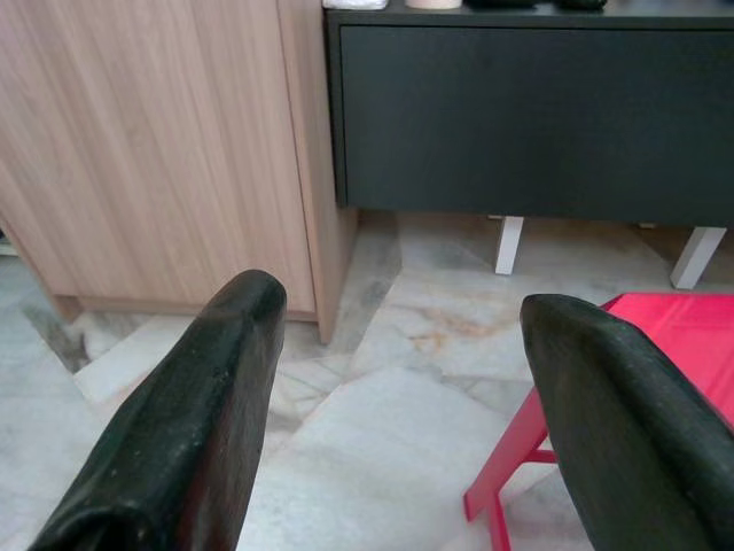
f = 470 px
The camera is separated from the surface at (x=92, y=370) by 0.860 m.
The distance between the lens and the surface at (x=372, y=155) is 0.824 m.
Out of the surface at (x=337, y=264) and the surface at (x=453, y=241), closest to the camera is the surface at (x=337, y=264).
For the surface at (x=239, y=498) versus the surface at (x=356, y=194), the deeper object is the surface at (x=356, y=194).
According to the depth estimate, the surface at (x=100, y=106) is 0.653 m from the camera.
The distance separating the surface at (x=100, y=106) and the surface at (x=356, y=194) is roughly 0.426 m.
